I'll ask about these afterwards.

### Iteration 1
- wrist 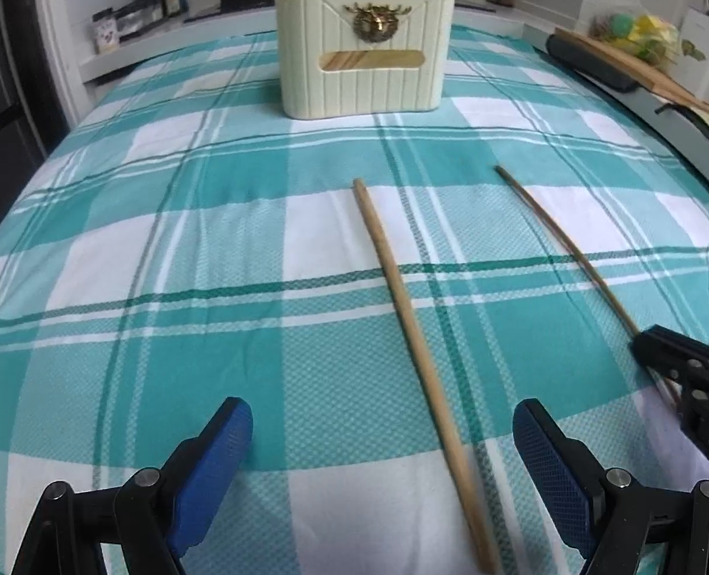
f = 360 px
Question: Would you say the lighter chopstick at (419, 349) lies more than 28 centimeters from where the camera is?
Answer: nope

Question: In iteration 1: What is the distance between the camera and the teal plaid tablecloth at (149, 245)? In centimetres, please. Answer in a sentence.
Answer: Judging by eye, the teal plaid tablecloth at (149, 245) is 21.2 centimeters from the camera.


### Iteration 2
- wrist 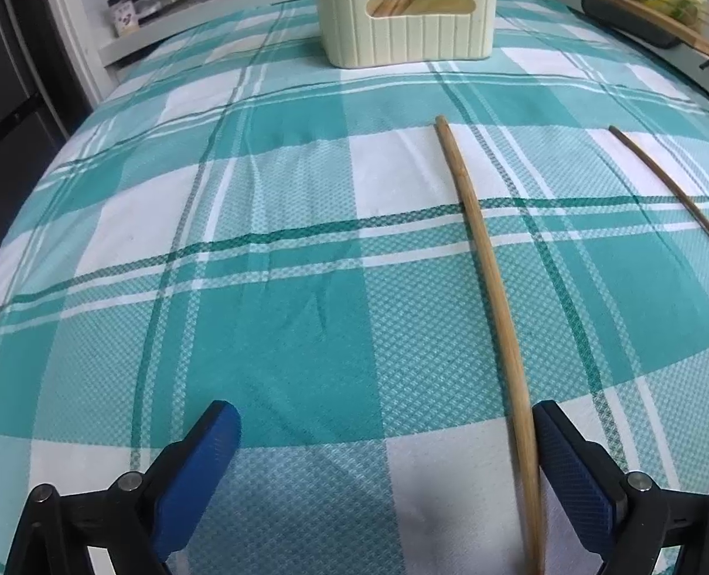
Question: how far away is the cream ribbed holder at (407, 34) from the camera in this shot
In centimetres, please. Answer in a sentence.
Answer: The photo places the cream ribbed holder at (407, 34) at a depth of 25.5 centimeters.

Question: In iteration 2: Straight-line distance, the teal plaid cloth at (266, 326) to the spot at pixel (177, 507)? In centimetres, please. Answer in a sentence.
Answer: From the teal plaid cloth at (266, 326) to the spot at pixel (177, 507) it is 7.9 centimeters.

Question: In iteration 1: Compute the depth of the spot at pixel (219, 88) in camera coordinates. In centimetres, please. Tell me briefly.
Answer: The depth of the spot at pixel (219, 88) is 39.0 centimeters.


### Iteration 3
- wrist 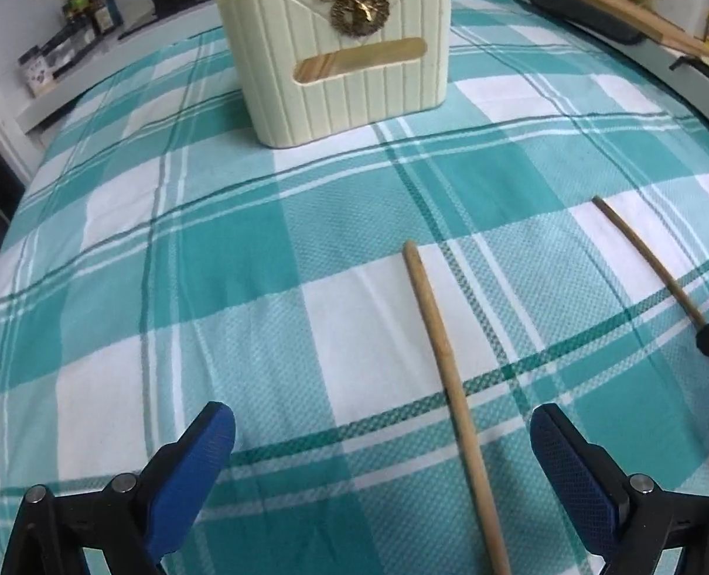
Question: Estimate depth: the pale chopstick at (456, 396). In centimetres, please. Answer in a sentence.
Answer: Relative to the camera, the pale chopstick at (456, 396) sits at a depth of 14.3 centimeters.

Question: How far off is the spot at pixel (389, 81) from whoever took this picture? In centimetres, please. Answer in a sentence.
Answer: The scene depth at the spot at pixel (389, 81) is 23.1 centimeters.

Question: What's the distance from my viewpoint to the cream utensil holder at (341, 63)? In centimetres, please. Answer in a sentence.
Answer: The scene depth at the cream utensil holder at (341, 63) is 20.9 centimeters.

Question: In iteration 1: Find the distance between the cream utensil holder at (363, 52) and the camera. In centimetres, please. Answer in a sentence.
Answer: The distance from the camera to the cream utensil holder at (363, 52) comes out to 27.1 centimeters.

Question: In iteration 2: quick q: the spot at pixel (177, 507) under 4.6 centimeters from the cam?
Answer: nope

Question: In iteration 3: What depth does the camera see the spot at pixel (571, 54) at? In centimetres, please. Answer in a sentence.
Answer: The photo places the spot at pixel (571, 54) at a depth of 33.5 centimeters.

